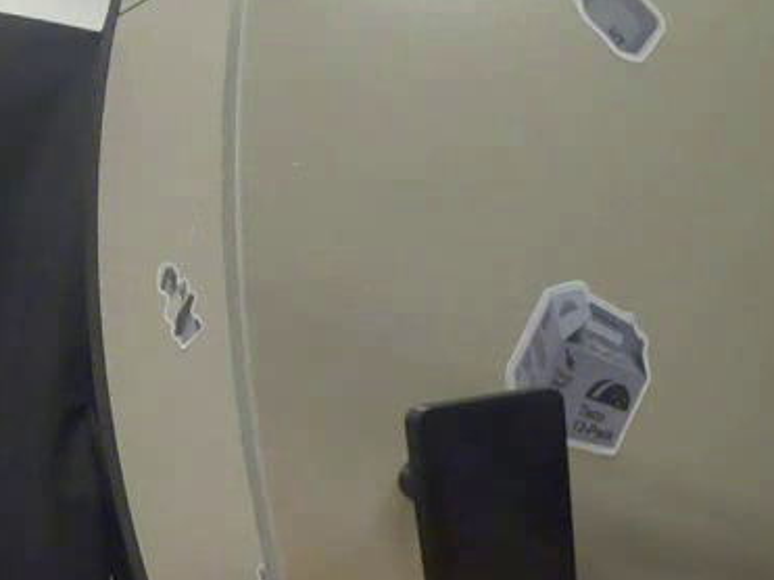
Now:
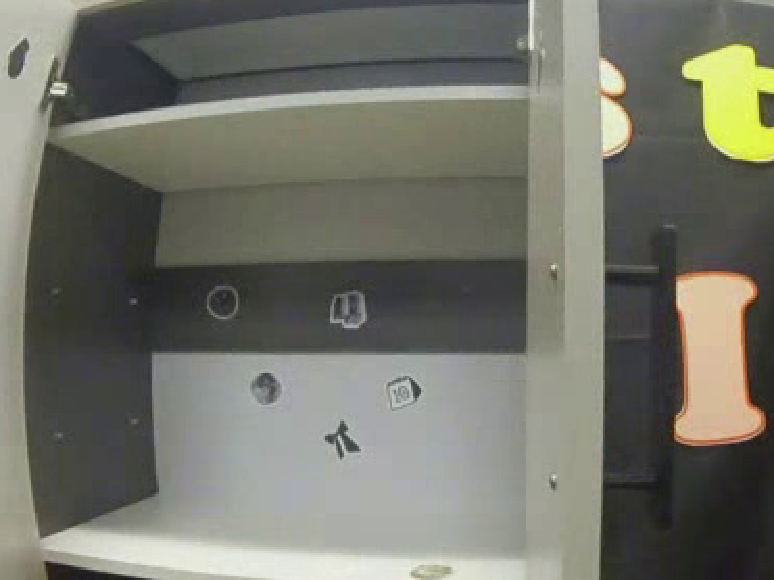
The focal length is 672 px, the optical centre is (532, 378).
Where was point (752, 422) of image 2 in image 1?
out of view
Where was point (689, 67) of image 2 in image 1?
out of view
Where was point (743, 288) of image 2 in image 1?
out of view
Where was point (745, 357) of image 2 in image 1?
out of view
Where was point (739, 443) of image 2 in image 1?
out of view
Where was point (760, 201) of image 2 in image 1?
out of view
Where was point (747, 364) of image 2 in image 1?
out of view
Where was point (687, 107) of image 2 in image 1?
out of view
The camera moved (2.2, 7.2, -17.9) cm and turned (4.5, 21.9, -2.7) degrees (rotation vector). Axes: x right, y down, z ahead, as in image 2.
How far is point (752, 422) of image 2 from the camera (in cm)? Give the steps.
In image 1: out of view, so can't triangulate
Depth ≈ 107.5 cm
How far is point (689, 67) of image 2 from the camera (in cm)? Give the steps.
In image 1: out of view, so can't triangulate
Depth ≈ 110.1 cm
